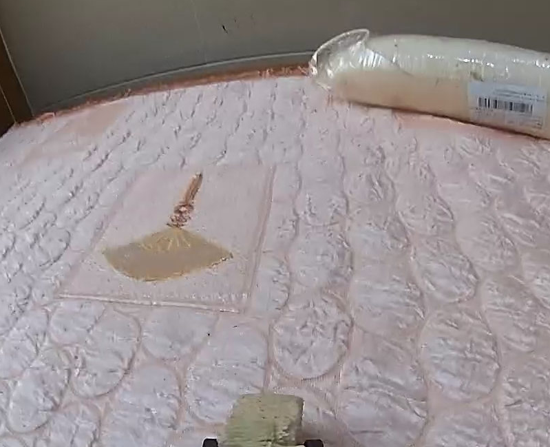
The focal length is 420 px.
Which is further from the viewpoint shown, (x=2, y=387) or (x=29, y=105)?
(x=29, y=105)

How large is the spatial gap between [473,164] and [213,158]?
6.99 inches

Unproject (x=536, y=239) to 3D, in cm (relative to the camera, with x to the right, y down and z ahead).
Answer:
(13.4, -0.1, 19.1)

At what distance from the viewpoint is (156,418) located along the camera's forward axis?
0.439ft

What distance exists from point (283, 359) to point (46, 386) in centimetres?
10.3

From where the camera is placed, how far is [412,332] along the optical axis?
152 millimetres

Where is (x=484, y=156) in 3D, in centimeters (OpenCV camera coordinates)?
(14.0, -5.4, 26.5)

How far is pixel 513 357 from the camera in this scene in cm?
13.5

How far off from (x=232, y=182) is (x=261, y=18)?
43.3 cm

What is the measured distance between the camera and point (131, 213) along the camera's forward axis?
25.9 centimetres

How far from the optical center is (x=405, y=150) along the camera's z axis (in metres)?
0.28

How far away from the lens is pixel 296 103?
38.2cm

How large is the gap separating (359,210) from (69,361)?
16.1 centimetres

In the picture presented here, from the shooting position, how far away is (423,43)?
0.977 feet

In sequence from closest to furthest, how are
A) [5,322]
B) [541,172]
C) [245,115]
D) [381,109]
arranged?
1. [5,322]
2. [541,172]
3. [381,109]
4. [245,115]

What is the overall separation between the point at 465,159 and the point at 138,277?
0.704ft

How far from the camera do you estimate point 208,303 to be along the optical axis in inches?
7.08

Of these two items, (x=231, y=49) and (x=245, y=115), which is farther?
(x=231, y=49)

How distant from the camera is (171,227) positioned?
23.5 centimetres

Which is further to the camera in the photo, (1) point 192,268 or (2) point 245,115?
(2) point 245,115

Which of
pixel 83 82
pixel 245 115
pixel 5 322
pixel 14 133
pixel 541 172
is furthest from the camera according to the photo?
pixel 83 82

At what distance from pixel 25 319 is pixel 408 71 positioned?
302 mm

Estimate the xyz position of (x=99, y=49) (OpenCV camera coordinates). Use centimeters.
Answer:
(-28.7, -32.1, 65.1)
